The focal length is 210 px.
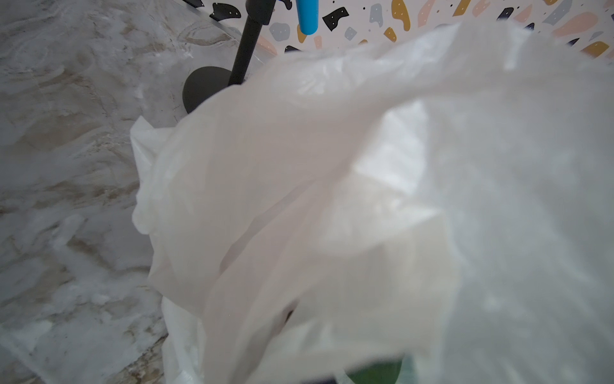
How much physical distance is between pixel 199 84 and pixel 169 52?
0.067 metres

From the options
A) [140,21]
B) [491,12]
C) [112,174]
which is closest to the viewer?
[112,174]

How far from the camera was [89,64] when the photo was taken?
0.239 m

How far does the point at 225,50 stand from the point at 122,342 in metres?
0.388

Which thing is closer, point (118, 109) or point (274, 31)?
point (118, 109)

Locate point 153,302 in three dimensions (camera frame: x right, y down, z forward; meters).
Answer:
(-0.139, 0.088, 0.198)

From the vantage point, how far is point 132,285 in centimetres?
19.4

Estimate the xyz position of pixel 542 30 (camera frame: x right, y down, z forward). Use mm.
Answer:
(474, -317, 427)

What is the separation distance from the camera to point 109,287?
18.6 cm

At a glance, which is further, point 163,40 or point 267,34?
point 267,34

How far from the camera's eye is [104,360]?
0.170 m

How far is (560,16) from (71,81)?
77.9cm

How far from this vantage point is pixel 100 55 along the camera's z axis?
0.818 ft

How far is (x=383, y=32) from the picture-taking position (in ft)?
1.392

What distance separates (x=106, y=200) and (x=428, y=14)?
1.863ft

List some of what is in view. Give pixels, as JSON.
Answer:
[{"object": "bag", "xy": [331, 167]}]

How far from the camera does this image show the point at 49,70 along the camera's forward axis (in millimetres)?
218

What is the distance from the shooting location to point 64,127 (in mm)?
208
